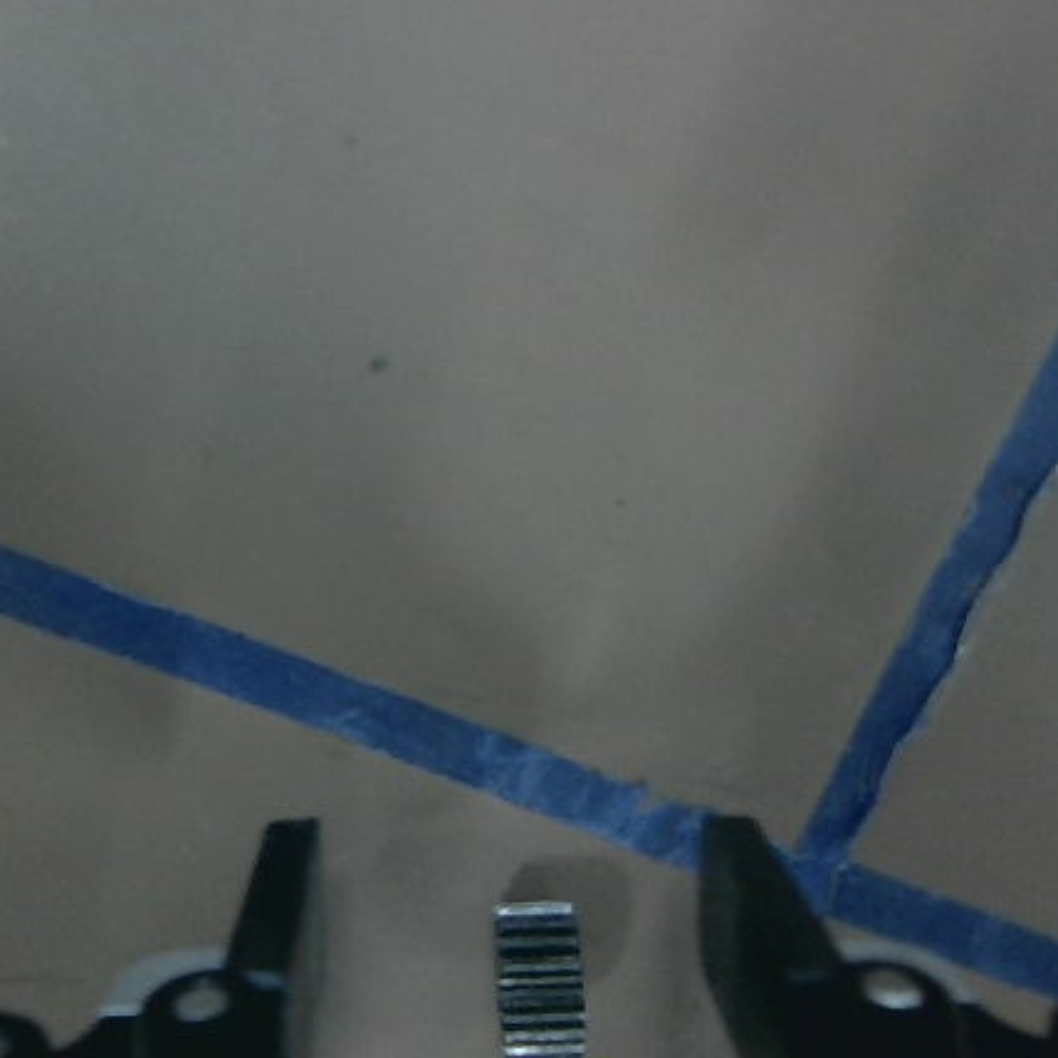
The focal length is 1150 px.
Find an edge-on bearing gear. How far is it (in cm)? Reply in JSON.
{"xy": [537, 980], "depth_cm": 18.1}
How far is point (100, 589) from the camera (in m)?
0.171
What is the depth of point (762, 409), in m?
0.167
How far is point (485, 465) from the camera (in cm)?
16.8
